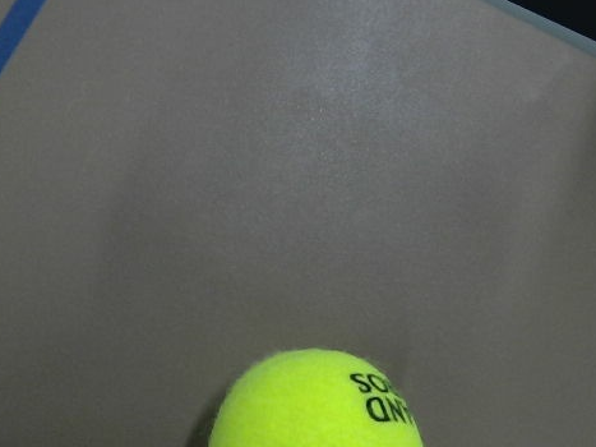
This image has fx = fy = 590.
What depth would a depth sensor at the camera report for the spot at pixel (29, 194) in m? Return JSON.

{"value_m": 0.229}

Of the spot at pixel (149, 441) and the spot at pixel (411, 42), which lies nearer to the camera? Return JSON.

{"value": "spot at pixel (149, 441)"}

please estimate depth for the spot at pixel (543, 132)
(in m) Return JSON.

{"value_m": 0.268}

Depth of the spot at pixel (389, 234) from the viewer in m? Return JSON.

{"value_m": 0.251}

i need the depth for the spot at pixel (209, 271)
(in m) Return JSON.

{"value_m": 0.237}

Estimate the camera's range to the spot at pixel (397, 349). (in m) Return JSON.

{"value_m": 0.243}

